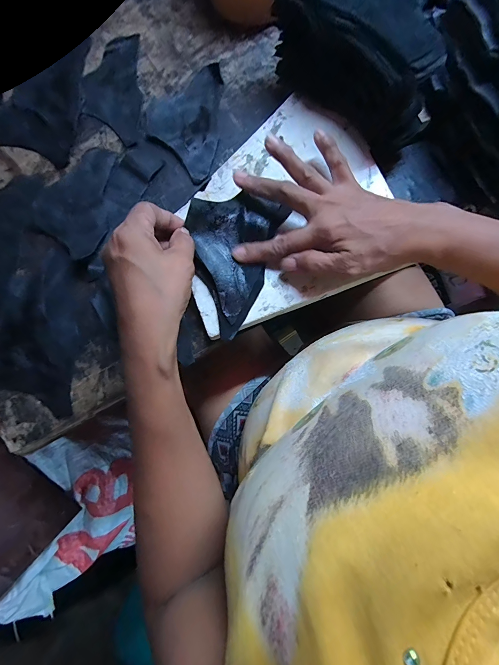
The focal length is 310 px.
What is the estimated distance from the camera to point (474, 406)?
136 mm

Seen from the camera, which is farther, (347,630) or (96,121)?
(96,121)

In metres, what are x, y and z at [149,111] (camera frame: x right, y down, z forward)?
(-0.113, -0.252, 0.349)

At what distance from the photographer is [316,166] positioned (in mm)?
312

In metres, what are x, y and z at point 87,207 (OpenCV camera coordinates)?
(-0.171, -0.133, 0.325)

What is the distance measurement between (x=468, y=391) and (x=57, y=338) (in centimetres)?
33.4

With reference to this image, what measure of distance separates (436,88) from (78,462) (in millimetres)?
716

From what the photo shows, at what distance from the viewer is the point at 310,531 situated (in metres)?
0.14

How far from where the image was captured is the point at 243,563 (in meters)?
0.16

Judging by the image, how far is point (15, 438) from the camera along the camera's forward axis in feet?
0.95

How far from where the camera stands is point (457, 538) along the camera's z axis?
11.1cm

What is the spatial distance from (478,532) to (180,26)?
543 mm

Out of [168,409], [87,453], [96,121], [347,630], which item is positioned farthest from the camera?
[87,453]

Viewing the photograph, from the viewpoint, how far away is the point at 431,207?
0.25 meters

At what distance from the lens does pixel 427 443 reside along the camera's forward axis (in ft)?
0.46

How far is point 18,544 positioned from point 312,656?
23.92 inches

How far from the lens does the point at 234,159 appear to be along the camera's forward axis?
1.043 feet

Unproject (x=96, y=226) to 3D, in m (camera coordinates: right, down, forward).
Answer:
(-0.160, -0.111, 0.320)

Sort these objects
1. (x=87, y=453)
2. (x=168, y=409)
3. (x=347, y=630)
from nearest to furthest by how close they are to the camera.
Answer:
(x=347, y=630) < (x=168, y=409) < (x=87, y=453)

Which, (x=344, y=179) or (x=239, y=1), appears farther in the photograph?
(x=239, y=1)

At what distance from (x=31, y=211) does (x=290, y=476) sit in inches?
14.31

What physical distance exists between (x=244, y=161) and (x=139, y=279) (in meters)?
0.18

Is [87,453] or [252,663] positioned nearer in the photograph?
[252,663]
